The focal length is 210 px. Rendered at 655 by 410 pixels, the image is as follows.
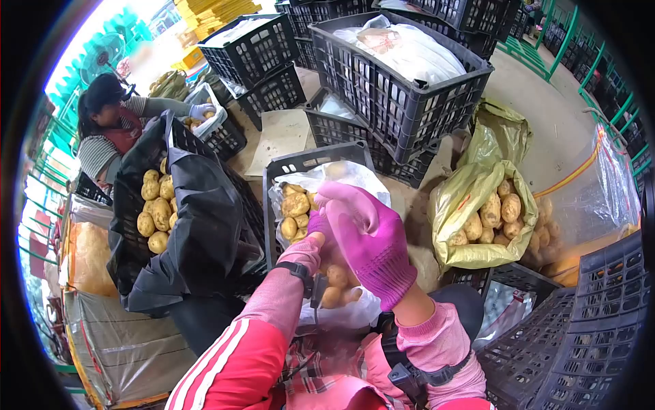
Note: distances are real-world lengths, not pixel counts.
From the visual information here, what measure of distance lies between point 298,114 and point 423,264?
0.938 m

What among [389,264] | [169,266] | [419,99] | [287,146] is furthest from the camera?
[287,146]

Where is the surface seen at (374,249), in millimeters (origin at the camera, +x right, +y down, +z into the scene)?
(35, 27, 192)

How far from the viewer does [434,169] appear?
33.07 inches

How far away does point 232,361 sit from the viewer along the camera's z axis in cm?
17.3

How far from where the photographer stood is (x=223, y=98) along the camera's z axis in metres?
1.099

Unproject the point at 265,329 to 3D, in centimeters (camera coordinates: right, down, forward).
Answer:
(-9.5, 14.5, 24.3)

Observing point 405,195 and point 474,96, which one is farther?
point 405,195

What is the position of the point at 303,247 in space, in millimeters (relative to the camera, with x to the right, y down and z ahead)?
(-71, 56, 440)

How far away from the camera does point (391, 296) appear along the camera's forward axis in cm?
19.5

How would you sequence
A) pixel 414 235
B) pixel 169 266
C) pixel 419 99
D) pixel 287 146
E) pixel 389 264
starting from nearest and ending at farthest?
pixel 389 264 → pixel 169 266 → pixel 419 99 → pixel 414 235 → pixel 287 146

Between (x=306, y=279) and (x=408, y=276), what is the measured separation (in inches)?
9.49

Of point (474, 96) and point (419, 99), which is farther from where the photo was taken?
point (474, 96)

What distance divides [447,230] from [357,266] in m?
0.324

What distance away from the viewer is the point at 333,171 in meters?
0.651

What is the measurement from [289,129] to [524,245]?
1.103 m

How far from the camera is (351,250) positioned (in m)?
0.195

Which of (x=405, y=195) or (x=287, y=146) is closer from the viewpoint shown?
(x=405, y=195)

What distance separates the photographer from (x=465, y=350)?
20.1 centimetres

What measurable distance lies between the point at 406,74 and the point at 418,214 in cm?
55.1

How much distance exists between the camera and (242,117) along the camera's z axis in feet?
3.651

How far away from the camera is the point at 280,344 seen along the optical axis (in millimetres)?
243

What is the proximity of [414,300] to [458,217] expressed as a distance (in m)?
0.290
